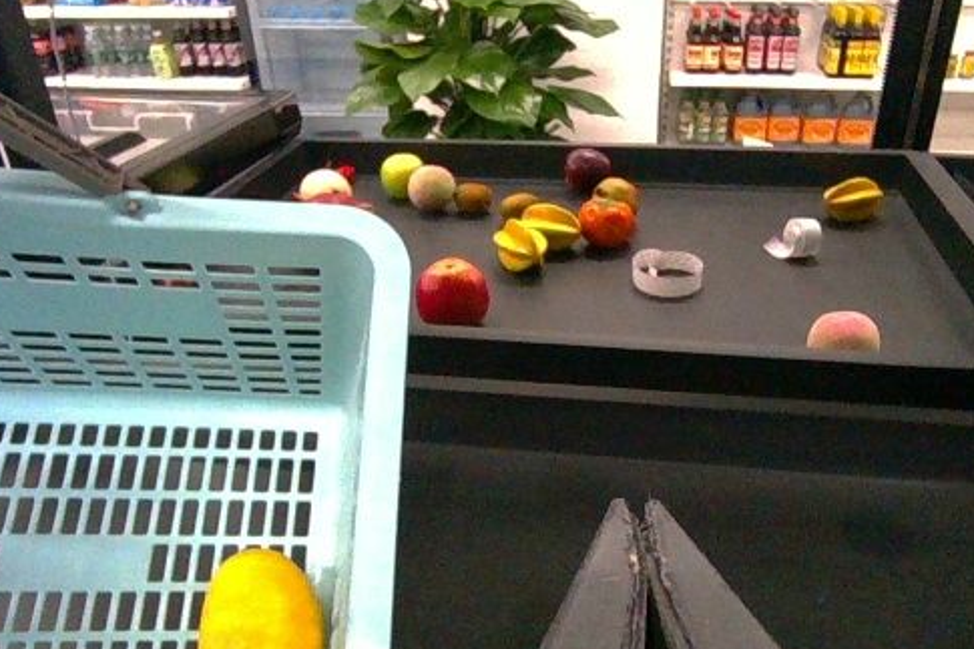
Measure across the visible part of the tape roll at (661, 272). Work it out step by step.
Physical span ~ 9.5 cm
Opposite edges: (633, 274), (701, 274)
Apparent span = 701 - 633 = 68 px
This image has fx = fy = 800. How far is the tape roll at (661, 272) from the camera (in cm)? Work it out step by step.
Distance = focal length * physical span / apparent span = 800 * 9.5 / 68 = 111.8 cm
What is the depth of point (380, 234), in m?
0.381
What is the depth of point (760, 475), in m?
0.776
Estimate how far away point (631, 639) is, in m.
0.075
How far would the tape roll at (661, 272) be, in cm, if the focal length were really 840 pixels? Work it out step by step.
Distance = focal length * physical span / apparent span = 840 * 9.5 / 68 = 117.4 cm
